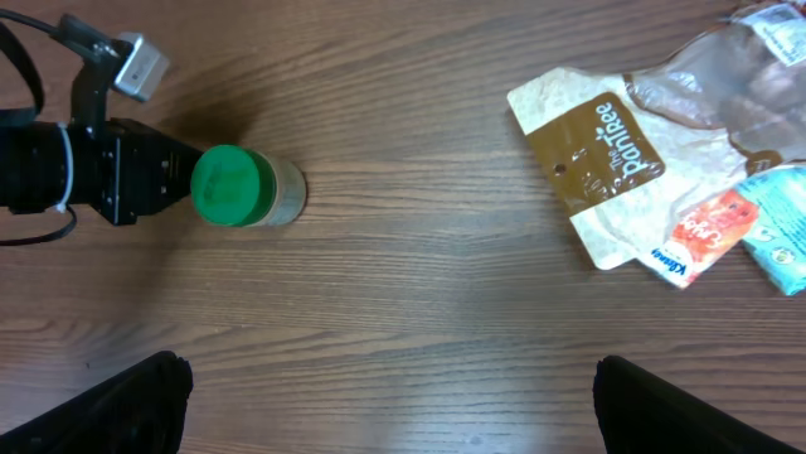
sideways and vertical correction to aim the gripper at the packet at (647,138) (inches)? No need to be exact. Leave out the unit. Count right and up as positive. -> 6, 1
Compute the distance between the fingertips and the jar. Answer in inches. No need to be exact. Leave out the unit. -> 11
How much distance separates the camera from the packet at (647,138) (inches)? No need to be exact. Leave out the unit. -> 10
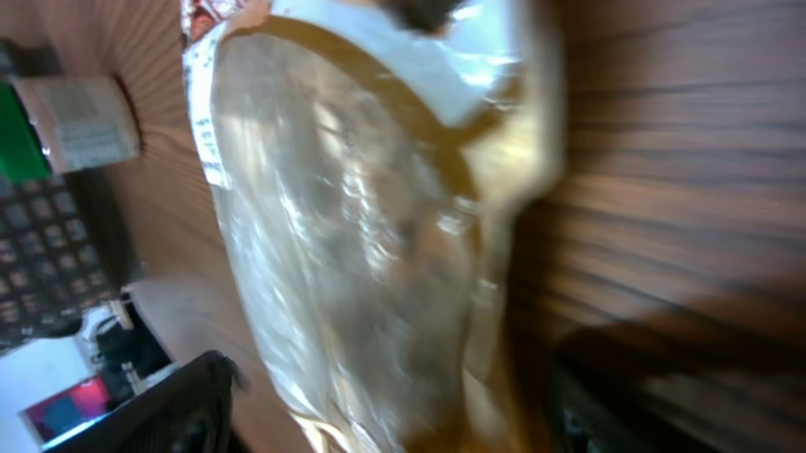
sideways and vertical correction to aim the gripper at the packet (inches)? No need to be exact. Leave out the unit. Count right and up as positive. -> 0, 2
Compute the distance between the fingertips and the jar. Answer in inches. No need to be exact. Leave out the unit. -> 12
